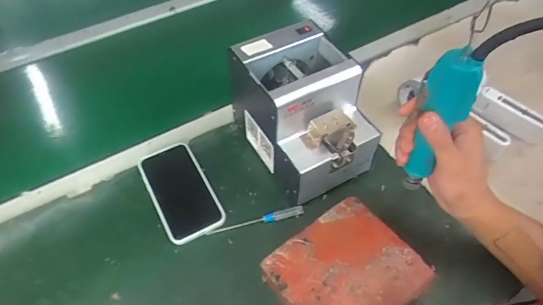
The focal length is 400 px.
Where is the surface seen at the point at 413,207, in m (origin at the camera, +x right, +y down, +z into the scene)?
(0.190, 0.073, 0.537)

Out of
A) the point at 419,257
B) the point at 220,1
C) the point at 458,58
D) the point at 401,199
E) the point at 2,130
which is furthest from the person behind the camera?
the point at 220,1

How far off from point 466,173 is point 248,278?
27.0cm

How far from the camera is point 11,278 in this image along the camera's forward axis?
1.547 ft

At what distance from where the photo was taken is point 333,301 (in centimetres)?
41.7

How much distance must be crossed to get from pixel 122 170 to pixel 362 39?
135.8 centimetres

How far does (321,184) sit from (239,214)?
0.375 feet

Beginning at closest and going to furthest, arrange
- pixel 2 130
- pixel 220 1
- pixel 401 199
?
pixel 401 199
pixel 2 130
pixel 220 1

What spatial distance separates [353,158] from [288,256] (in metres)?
0.152

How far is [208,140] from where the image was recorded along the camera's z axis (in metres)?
0.596

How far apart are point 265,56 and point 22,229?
37.6 cm

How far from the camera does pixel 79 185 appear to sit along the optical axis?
1.793ft

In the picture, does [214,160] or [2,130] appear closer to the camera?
[214,160]

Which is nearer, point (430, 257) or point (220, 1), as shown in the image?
point (430, 257)

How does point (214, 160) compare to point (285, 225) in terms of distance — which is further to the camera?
point (214, 160)

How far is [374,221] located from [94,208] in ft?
1.171

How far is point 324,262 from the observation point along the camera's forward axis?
444 mm

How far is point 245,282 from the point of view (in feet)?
1.563

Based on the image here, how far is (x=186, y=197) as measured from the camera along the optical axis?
1.753 ft

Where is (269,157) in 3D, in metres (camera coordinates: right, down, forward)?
(-0.003, 0.007, 0.549)

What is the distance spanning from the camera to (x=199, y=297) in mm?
464

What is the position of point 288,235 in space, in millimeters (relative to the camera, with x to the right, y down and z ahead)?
(22, 107, 518)

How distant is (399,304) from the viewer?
1.361ft
